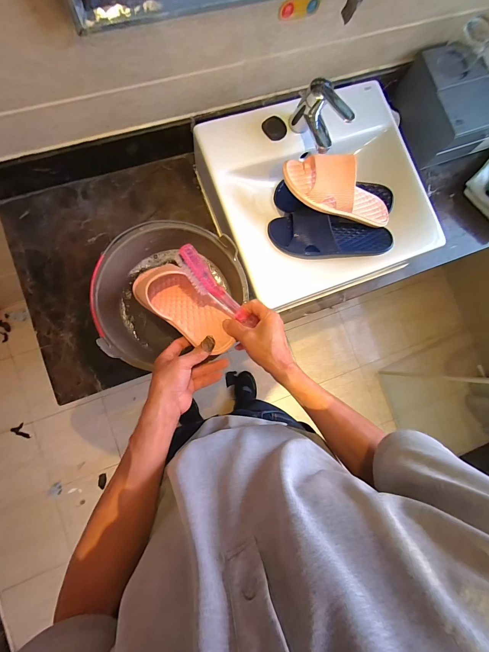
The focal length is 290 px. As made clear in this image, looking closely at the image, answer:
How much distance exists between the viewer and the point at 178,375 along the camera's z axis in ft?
1.367

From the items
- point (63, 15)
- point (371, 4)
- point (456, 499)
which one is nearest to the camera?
point (456, 499)

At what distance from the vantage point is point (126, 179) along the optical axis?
729 millimetres

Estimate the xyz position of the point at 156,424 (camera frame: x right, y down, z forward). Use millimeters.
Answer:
(-120, 135, 393)

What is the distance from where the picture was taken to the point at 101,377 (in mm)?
691

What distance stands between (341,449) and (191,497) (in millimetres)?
229

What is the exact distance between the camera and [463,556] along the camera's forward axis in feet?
0.621

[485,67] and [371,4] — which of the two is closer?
[371,4]

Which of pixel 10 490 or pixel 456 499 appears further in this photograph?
pixel 10 490

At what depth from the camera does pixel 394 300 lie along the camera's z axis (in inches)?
60.17

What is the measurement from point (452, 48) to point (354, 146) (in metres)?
0.269

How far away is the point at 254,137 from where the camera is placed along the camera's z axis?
0.618 m

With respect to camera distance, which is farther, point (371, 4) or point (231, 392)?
point (231, 392)

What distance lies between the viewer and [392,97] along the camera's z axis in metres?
0.731

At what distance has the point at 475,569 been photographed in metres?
0.179

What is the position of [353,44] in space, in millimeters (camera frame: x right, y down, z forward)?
(225, -583, 598)

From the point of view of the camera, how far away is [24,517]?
124.9 centimetres

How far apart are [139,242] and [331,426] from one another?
46.9 cm

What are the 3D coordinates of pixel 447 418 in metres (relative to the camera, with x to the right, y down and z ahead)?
(1.003, 0.457, 1.425)

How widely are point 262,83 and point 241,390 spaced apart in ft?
3.597

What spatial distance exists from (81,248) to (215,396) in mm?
889

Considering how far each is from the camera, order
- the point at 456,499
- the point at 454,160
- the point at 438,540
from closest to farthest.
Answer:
the point at 438,540 → the point at 456,499 → the point at 454,160

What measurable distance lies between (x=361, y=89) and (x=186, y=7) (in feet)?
1.350
